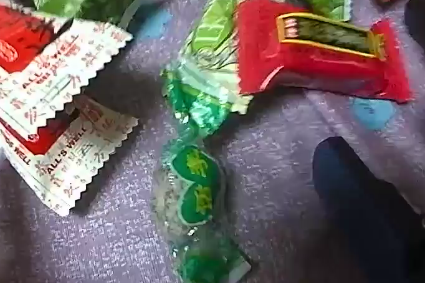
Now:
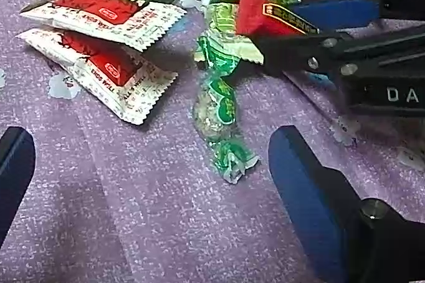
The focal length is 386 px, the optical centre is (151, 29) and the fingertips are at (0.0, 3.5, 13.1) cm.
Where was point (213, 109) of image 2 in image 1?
[174, 204]
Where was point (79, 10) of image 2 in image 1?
out of view
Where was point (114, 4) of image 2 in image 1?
[19, 30]
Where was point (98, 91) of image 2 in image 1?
[12, 160]
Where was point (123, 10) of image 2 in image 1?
[28, 42]
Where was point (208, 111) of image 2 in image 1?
[167, 205]
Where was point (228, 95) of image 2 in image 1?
[202, 176]
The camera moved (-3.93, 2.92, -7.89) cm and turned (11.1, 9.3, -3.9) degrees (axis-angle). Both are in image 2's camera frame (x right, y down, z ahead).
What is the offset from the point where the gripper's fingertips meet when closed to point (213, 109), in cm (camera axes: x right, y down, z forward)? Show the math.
Match in image 1: (174, 204)
Lens distortion: significant, but it mostly cancels in the depth
With the camera's turn undone = (174, 204) rotated by (-11.1, -9.3, 3.9) degrees = (94, 305)
Disparity in y = 305 − 109 = 196 px
Pixels from centre = 305 − 29 = 276 px
Depth = (focal length × move down − pixels from centre × move ahead) ÷ disparity = (386 × 2.92 − 276 × (-7.89)) ÷ 196 = (1127.12 − (-2177.64)) ÷ 196 = 3304.76 ÷ 196 = 16.9 cm
Right of the camera = (x − centre x) × depth ÷ focal length = (213 − 151) × 16.9 ÷ 386 = 2.7 cm
Down from the camera = (y − centre y) × depth ÷ focal length = (109 − 29) × 16.9 ÷ 386 = 3.5 cm
Offset = (right, down, depth) − fingertips = (2.7, 3.5, 16.9) − (0.0, 3.5, 13.1) = (2.7, 0.0, 3.8) cm
If I closed now, would that point be between the fingertips? no
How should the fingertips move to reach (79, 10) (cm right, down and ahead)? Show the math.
Match in image 1: out of view, so can't triangulate
Estimated depth ≈ 17.3 cm
Right of the camera = (x − centre x) × depth ÷ focal length = (79 − 151) × 17.3 ÷ 386 = -3.2 cm
Down from the camera = (y − centre y) × depth ÷ focal length = (10 − 29) × 17.3 ÷ 386 = -0.9 cm
Offset = (right, down, depth) − fingertips = (-3.2, -0.9, 17.3) − (0.0, 3.5, 13.1) = (-3.2, -4.4, 4.2) cm
If I closed now, would that point be between the fingertips? no
